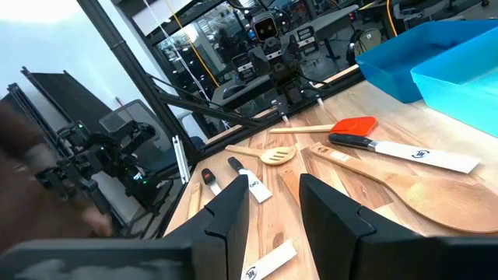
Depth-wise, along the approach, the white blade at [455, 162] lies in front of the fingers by 181 mm.
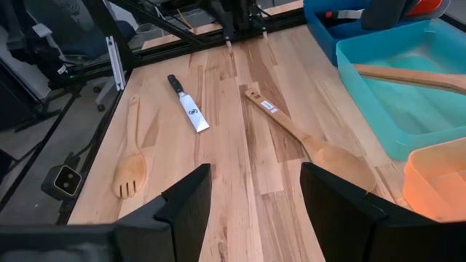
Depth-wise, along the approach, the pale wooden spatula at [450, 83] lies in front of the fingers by 235 mm.
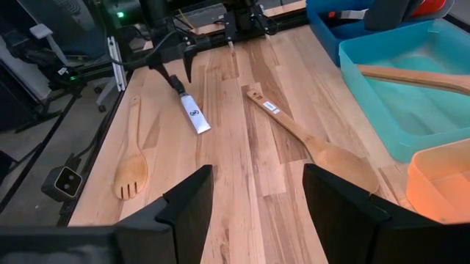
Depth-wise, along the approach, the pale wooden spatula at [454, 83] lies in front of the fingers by 235 mm.
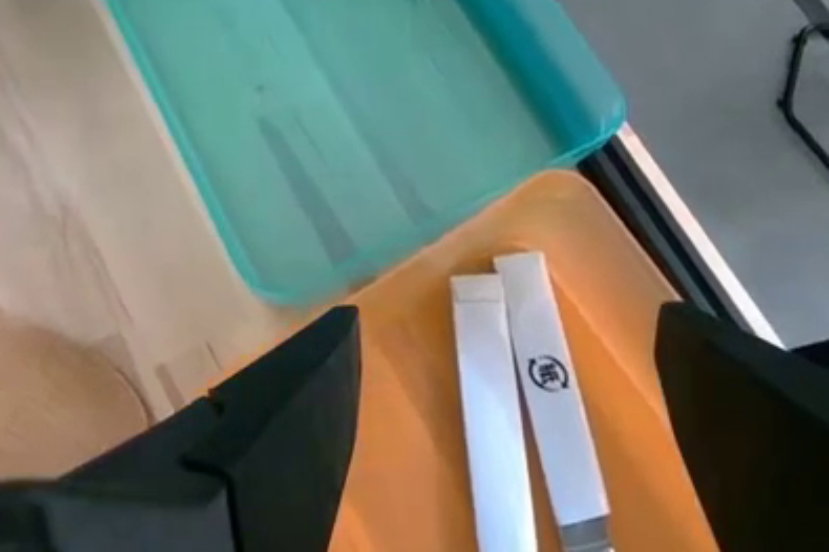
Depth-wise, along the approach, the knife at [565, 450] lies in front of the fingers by 154 mm.
